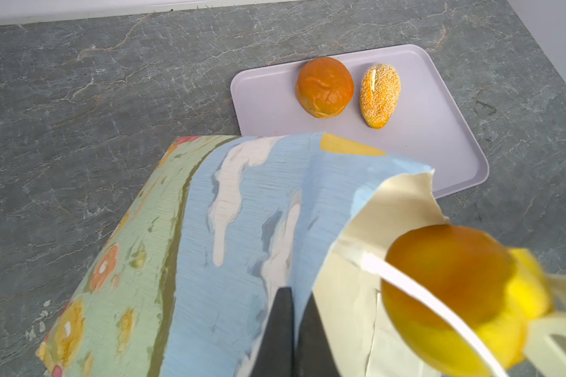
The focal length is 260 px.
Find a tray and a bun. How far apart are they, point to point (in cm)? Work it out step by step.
Tray: at (426, 133), depth ≈ 43.6 cm
Bun: at (325, 85), depth ≈ 38.7 cm
Gap in the image plane ≈ 18.9 cm
Depth gap = 43.6 − 38.7 = 4.9 cm
Total distance = √(gap in the image plane² + depth gap²) = √(18.9² + 4.9²) = 19.5 cm
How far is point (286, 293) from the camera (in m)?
0.088
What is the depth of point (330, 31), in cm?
49.4
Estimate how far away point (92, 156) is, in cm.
35.2
